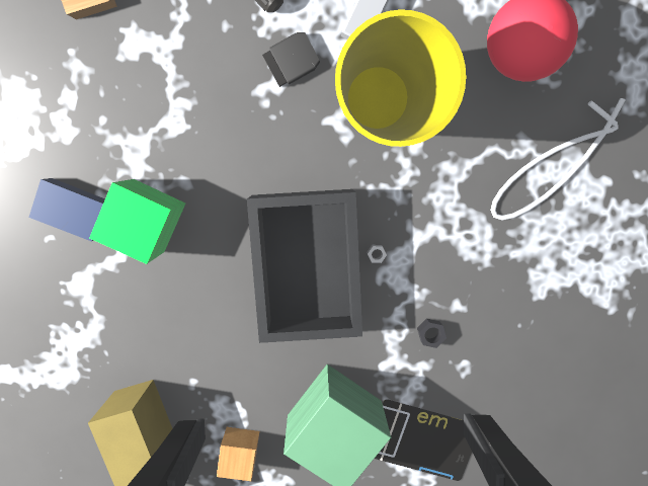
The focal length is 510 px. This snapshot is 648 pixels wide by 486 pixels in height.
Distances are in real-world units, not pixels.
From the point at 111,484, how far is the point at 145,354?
12.1 cm

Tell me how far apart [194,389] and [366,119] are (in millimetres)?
253

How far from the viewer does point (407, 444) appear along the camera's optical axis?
0.43m

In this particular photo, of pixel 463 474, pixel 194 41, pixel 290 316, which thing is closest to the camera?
pixel 194 41

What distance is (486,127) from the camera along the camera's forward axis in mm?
381

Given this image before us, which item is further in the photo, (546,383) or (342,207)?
(546,383)

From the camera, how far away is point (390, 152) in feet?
1.26

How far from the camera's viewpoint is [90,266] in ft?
1.29

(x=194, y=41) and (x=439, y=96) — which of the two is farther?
(x=194, y=41)

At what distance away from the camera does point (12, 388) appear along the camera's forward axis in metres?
0.41

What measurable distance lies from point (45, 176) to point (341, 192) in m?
0.22

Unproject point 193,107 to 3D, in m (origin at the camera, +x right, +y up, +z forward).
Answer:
(-0.096, 0.099, 0.374)

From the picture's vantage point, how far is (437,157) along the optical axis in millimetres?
384

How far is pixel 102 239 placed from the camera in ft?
1.14

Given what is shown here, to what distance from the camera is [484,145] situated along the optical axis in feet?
1.26

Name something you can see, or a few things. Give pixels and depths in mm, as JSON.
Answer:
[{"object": "nut", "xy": [379, 258], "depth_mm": 393}, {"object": "tray", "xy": [306, 265], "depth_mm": 394}, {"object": "block", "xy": [336, 428], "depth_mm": 363}, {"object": "cup", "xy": [400, 78], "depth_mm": 369}, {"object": "plug", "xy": [292, 59], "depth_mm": 361}, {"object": "cube", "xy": [137, 220], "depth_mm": 346}]

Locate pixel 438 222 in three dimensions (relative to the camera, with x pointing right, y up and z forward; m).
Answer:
(0.089, 0.016, 0.393)

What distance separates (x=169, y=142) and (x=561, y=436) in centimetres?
39.8
